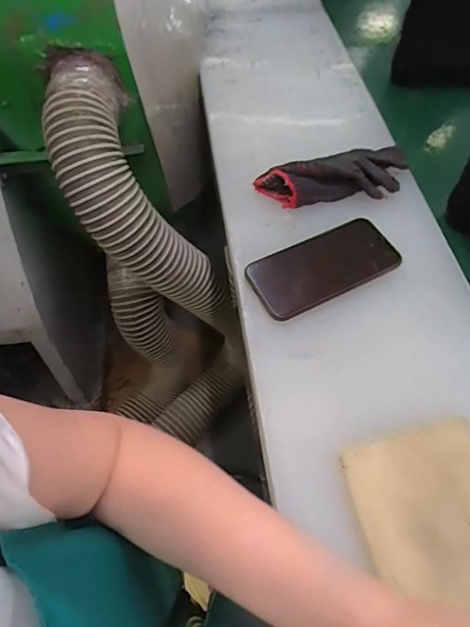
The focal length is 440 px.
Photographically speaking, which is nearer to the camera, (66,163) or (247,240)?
(247,240)

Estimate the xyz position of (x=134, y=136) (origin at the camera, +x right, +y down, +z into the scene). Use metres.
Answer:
(-0.175, -0.307, 0.770)

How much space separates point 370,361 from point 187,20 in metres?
0.59

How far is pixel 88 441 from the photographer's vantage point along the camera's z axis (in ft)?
1.01

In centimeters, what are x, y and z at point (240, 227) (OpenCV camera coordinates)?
(0.7, -10.0, 51.3)

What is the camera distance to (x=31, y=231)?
3.334 ft

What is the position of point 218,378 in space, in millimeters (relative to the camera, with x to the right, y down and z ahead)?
(-43, 175, 1191)

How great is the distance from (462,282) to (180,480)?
353 millimetres

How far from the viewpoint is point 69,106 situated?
64.0 centimetres

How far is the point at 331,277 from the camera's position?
0.46 metres

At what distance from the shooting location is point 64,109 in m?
0.63

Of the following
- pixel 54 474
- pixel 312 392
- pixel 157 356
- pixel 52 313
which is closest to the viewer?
pixel 54 474

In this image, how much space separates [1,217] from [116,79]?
330 millimetres

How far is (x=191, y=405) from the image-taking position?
1163 mm

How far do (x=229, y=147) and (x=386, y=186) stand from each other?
0.21m

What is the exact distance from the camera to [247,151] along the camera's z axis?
593 millimetres

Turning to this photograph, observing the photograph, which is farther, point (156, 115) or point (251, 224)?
point (156, 115)

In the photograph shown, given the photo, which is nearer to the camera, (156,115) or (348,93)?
(348,93)

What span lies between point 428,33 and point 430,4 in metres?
0.04

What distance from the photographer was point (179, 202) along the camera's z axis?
95.8 centimetres

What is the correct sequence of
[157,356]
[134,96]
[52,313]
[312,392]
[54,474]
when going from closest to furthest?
[54,474], [312,392], [134,96], [157,356], [52,313]

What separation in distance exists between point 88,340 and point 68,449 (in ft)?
4.00

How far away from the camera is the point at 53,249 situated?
1.08m
